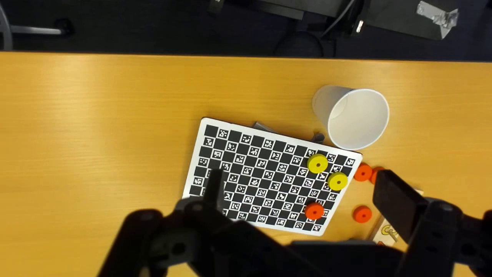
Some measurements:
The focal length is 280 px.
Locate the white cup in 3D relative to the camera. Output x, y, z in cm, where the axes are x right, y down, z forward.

(17.6, -5.1, 47.7)

